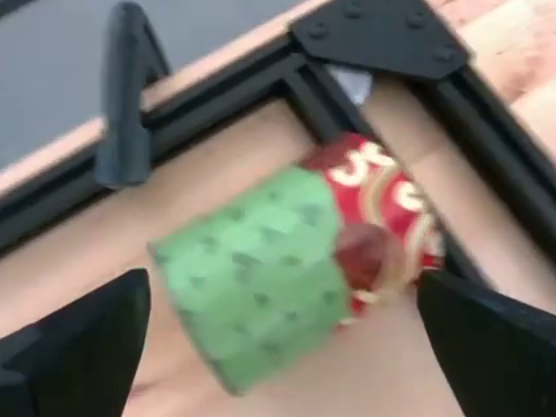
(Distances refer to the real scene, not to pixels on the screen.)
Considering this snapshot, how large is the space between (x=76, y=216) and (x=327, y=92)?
0.444 feet

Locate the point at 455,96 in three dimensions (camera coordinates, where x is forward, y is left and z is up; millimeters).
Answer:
(210, -83, 53)

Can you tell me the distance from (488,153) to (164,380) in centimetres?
17.7

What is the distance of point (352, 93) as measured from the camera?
212mm

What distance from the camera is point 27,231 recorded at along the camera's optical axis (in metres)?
0.196

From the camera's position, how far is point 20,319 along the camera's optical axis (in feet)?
0.634

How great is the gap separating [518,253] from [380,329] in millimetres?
71

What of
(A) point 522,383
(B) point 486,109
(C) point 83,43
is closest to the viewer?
(A) point 522,383

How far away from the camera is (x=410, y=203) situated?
0.444 ft

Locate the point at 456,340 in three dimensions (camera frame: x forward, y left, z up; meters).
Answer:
(0.094, -0.038, -0.028)

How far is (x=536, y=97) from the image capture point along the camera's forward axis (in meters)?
0.219

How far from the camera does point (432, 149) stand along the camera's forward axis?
0.213 m

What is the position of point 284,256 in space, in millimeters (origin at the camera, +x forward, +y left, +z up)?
(128, -2, -14)

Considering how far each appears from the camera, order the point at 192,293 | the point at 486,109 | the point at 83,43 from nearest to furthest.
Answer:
the point at 192,293
the point at 486,109
the point at 83,43

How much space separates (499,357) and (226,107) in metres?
0.163

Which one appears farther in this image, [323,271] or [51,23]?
[51,23]

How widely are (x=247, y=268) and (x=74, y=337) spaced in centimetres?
6.5

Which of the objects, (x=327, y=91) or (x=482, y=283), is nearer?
(x=482, y=283)

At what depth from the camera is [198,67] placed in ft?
0.732

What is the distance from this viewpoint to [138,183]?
0.188 meters

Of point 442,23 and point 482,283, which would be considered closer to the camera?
point 482,283

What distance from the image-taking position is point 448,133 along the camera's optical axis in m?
0.215

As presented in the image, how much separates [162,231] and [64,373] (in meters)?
0.143
